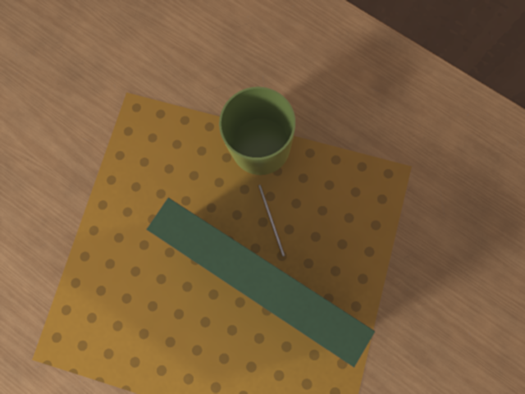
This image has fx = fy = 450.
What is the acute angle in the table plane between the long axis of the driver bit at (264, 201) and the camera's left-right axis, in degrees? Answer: roughly 71°
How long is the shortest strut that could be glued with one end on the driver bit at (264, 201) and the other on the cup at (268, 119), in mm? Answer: roughly 10 millimeters
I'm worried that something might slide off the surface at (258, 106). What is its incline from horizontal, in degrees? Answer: roughly 87°
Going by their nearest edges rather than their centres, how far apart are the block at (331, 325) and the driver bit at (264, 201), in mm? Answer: roughly 13 millimeters
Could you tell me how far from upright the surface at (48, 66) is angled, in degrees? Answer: roughly 90°
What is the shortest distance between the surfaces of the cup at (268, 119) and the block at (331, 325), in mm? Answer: roughly 61 millimeters
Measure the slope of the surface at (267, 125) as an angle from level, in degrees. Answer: roughly 0°
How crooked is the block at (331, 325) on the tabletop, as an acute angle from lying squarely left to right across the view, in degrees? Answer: roughly 33°
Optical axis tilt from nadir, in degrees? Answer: roughly 11°
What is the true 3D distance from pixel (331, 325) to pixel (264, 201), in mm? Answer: roughly 151 millimeters
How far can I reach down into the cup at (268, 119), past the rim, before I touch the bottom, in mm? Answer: roughly 66 millimeters
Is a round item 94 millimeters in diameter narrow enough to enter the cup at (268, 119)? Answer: no
